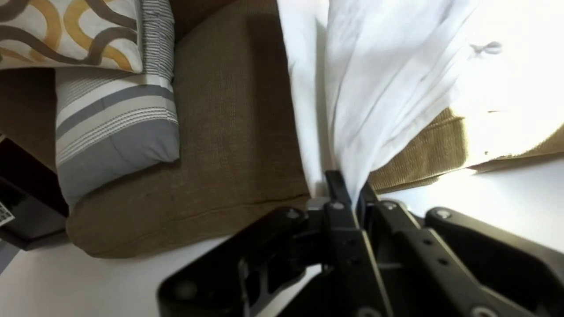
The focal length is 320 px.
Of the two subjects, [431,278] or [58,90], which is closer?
[431,278]

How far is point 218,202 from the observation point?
0.614 meters

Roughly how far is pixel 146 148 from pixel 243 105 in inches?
7.48

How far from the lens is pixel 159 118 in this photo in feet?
1.908

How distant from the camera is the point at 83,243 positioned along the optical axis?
71.5 centimetres

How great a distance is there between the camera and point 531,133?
0.449 meters

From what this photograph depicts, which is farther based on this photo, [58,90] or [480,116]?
[58,90]

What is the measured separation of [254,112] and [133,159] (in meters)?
0.237

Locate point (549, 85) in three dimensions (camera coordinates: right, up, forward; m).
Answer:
(0.333, 0.093, 0.405)

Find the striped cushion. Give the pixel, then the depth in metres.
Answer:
(117, 114), 0.577 metres

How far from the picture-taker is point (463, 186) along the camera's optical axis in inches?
22.33

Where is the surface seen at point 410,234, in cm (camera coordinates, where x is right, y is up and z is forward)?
(4.0, -2.4, 10.1)

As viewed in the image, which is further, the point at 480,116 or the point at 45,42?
the point at 45,42

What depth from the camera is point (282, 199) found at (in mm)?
582

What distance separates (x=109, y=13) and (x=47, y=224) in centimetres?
94.6

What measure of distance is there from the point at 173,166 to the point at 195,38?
0.315m

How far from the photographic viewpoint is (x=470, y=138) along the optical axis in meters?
0.466

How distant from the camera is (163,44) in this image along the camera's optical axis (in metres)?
0.678
